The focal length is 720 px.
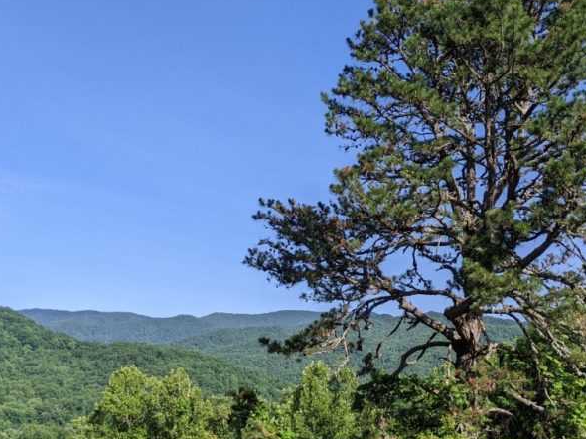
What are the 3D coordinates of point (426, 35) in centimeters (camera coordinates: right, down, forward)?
(308, -423, 1670)

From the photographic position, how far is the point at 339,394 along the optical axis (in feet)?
171

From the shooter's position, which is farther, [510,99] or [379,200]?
[510,99]

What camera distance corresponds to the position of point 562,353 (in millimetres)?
14596

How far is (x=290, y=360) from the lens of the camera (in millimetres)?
17070

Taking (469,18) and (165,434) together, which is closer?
(469,18)

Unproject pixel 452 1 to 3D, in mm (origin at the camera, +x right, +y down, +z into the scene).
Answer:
(3530, -4806, 16026)

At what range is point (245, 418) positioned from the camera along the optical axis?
1720cm

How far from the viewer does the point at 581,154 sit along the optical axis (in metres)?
14.6

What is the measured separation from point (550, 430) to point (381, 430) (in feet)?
12.9

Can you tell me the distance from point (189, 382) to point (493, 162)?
4944 centimetres

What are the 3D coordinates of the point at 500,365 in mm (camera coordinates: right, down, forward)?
(4874, 3423, 16592)

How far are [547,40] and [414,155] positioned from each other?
12.4 ft

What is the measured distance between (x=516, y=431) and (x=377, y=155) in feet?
23.2

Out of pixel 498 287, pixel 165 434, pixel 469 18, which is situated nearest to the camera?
pixel 498 287

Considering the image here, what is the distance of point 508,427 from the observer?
16.1 m

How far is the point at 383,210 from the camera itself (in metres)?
14.5

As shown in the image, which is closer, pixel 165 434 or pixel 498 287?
pixel 498 287

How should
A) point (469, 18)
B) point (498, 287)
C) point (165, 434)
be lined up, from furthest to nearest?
point (165, 434)
point (469, 18)
point (498, 287)

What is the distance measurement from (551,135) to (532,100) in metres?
2.37

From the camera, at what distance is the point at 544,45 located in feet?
50.9

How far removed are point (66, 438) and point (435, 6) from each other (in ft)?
217

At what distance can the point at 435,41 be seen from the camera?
16.8 metres
